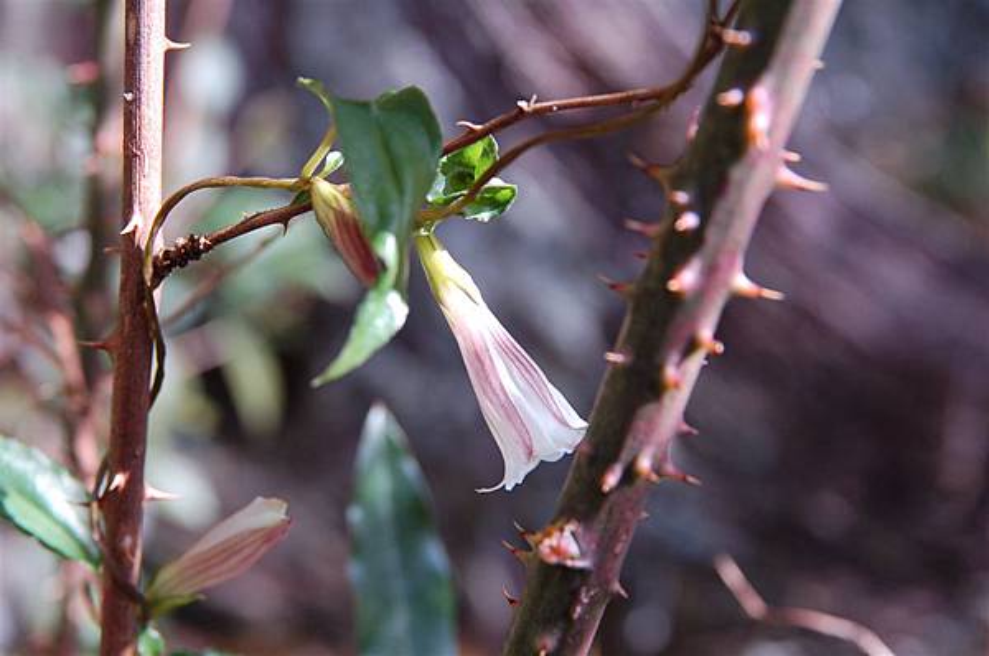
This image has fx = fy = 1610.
How far does the camera sit from the flower tube at column 501, row 373? ~0.214 m
How far does the camera sit from the flower bud at column 220, row 554? ~0.235 m
How far does the camera sit from the green leaf at column 383, row 203? ~0.184 m
How far does the camera sit from the reddish thorn at column 759, row 116? ~0.177 m
How far does the camera sit from the point at column 126, row 536? ~0.225 m
